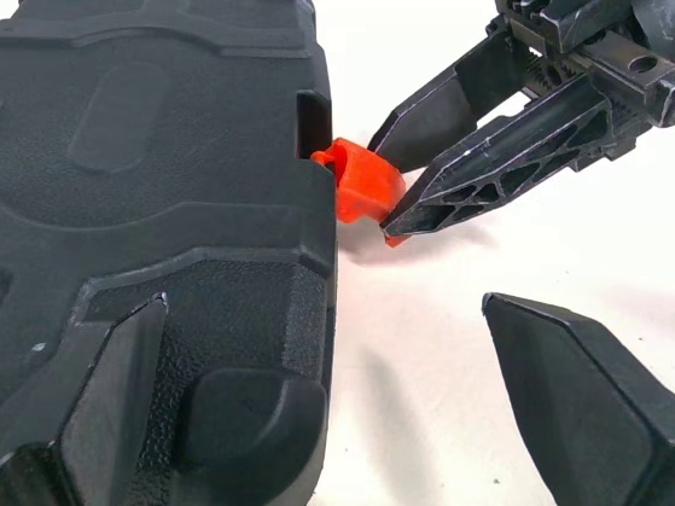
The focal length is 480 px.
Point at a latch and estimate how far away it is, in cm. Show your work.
Position in the image: (359, 180)
Edge pixels: (345, 139), (381, 223)
Size in the image = √((381 - 345)² + (223 - 139)²) = 91 px
True size ≈ 3.3 cm
Depth = focal length · true size / size in the image = 480 · 3.3 / 91 = 17.4 cm
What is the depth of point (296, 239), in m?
0.12
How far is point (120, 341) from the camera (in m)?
0.08
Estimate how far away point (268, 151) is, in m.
0.14
